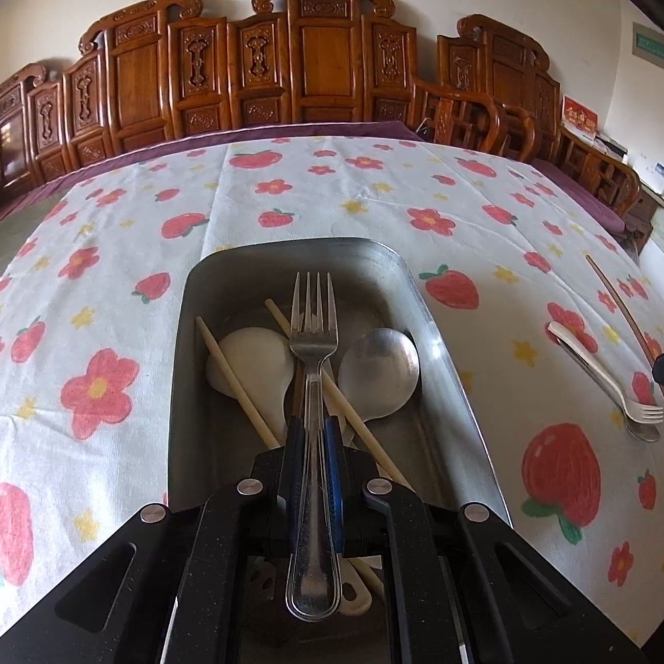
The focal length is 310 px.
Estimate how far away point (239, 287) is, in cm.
19.2
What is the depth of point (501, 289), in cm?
24.4
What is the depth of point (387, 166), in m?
0.397
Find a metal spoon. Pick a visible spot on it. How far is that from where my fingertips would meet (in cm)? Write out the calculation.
Where the fingertips would meet: pixel (313, 429), depth ≈ 13.1 cm
Metal spoon: pixel (378, 374), depth ≈ 16.5 cm
Forward = object depth - fingertip depth = 16.5 - 13.1 = 3.4 cm
Right of the fingertips ≈ 3.5 cm
Down from the fingertips ≈ -2.0 cm
Distance = √(forward² + right² + down²) = √(3.4² + 3.5² + (-2.0)²) = 5.3 cm
